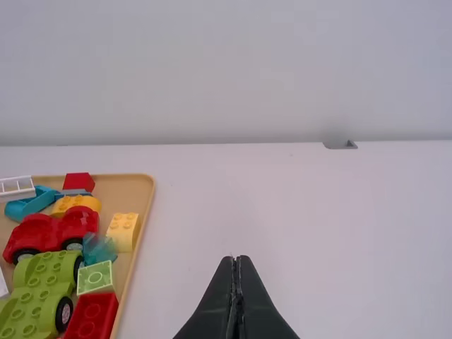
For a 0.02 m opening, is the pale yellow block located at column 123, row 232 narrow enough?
no
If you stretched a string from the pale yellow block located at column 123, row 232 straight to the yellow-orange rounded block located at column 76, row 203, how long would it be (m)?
About 0.091 m.
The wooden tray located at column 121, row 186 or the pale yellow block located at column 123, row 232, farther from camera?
The wooden tray, by depth.
